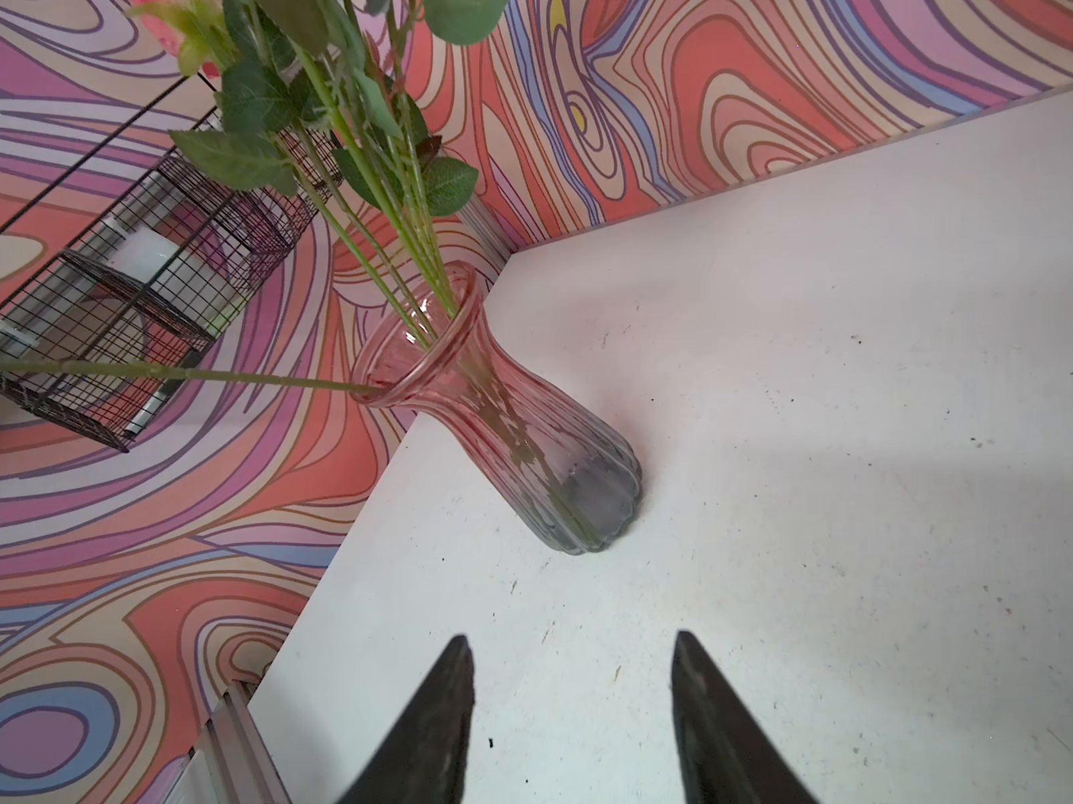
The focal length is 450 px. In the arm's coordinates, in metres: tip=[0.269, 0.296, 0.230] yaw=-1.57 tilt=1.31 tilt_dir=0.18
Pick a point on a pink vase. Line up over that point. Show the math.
Pink vase: pixel (559, 464)
Where the gripper would land: (804, 783)
Error right in the image: about -0.079 m
Error up in the image: about 0.157 m
Image right, in the arm's axes = (cos(yaw), sin(yaw)) = (cos(-1.57), sin(-1.57)) = (0.001, -1.000)
Image up, in the arm's axes = (-sin(yaw), cos(yaw)) = (1.000, 0.001)
Move = error right * image right + error up * image up = -0.079 * (0.001, -1.000) + 0.157 * (1.000, 0.001) = (0.157, 0.079) m
Target = tip + move = (0.269, 0.296) + (0.157, 0.079) = (0.426, 0.375) m
Distance to move = sqrt(0.157^2 + 0.079^2) = 0.176 m
Already lined up (within 0.02 m)? 0.176 >= 0.02, so no
